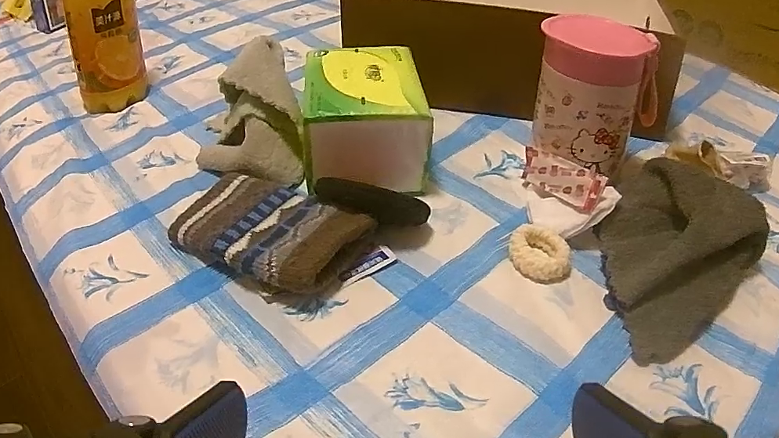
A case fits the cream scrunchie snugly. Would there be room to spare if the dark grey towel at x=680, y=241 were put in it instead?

No

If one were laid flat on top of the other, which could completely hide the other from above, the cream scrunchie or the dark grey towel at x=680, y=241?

The dark grey towel

